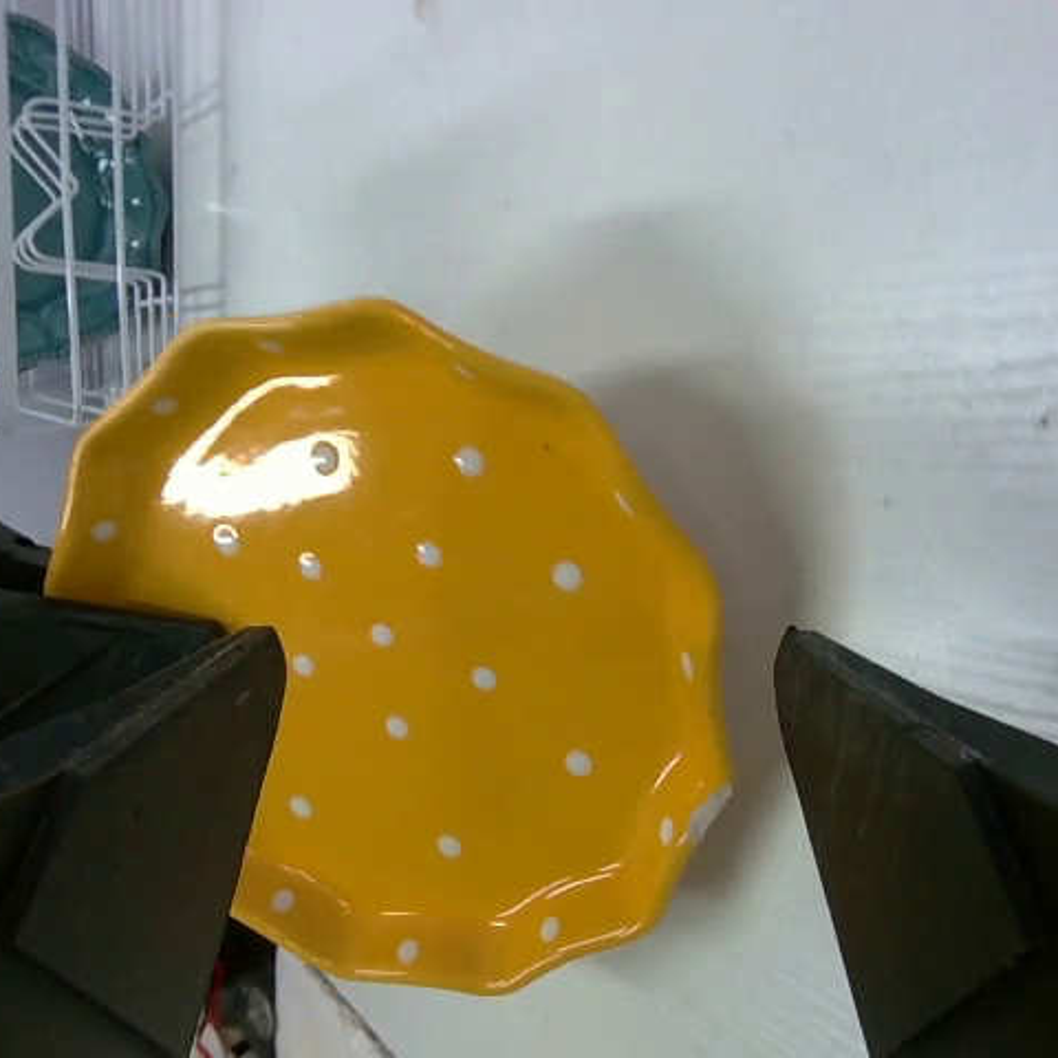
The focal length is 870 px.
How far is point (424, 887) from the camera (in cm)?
25.6
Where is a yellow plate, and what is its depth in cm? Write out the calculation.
Location: (494, 787)
Endpoints: (227, 320), (591, 948)
Span in pixels = sqrt((591 - 227)^2 + (948 - 320)^2) = 726 px
Actual span: about 18.5 cm
Depth = focal length * actual span / span in pixels = 870 * 18.5 / 726 = 22.2 cm
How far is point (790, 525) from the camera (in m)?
0.209
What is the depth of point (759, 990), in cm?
22.4
